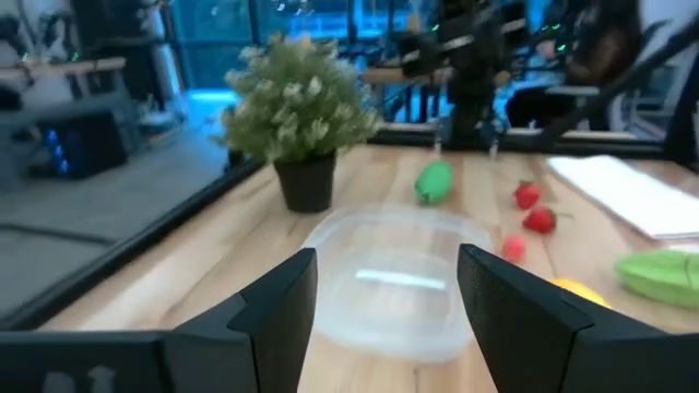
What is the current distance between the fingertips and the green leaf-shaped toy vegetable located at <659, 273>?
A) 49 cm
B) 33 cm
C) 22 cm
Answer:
B)
